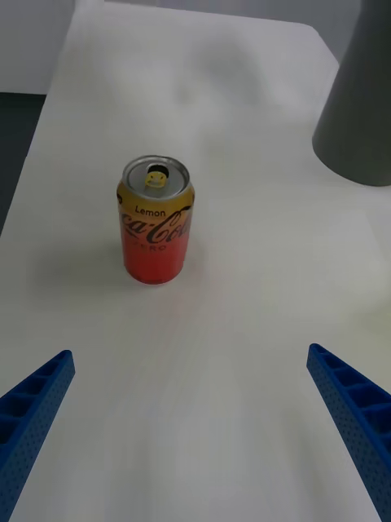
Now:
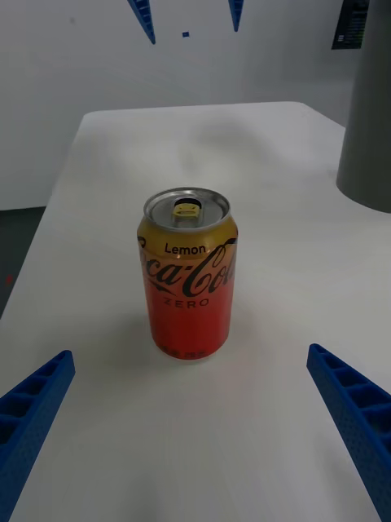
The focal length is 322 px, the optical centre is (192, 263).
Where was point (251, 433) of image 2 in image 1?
[184, 339]
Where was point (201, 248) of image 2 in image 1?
[162, 212]
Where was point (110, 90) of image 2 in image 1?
out of view
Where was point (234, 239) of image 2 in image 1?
[189, 206]
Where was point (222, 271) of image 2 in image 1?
[178, 228]
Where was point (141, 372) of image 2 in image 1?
[112, 289]
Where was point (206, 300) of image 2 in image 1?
[164, 246]
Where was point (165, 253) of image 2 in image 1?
[135, 212]
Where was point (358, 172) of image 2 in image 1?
[329, 134]
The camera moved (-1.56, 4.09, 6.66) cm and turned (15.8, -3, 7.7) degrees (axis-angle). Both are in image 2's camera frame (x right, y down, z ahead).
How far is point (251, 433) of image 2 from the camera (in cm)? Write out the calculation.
Same point in image 1: (184, 339)
Lens distortion: small
Without the rotation = (184, 339) rotated by (-15.8, 3, -7.7) degrees = (219, 441)
Parallax in x = 219 - 251 = -32 px
Pixels from centre = 219 - 192 = 27 px
Depth = (focal length · move right - pixels from centre · move ahead) / parallax = (322 · (-1.56) - 27 · 6.66) / (-32) = (-502.32 - 179.82) / (-32) = -682.14 / (-32) = 21.3 cm
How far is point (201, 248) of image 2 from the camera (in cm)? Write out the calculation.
Same point in image 1: (162, 212)
Lens distortion: small
Without the rotation = (162, 212) rotated by (-15.8, 3, -7.7) degrees = (179, 304)
Parallax in y = 304 - 248 = 56 px
Pixels from centre = 304 - 263 = 41 px
Depth = (focal length · move down - pixels from centre · move ahead) / parallax = (322 · 4.09 - 41 · 6.66) / 56 = (1316.98 - 273.06) / 56 = 1043.92 / 56 = 18.6 cm
